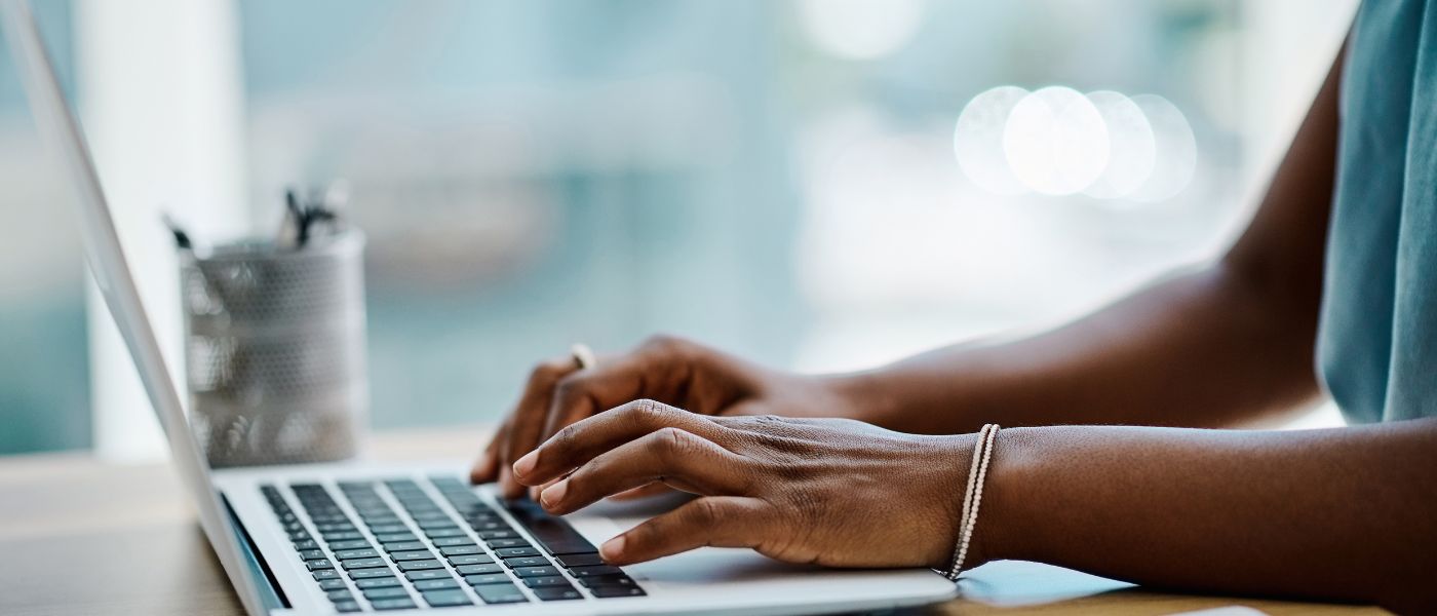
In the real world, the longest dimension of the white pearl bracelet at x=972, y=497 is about 5.6 centimetres.
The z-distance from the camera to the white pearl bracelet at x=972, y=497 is 71.4 centimetres.
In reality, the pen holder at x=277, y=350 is 8.6 centimetres wide.
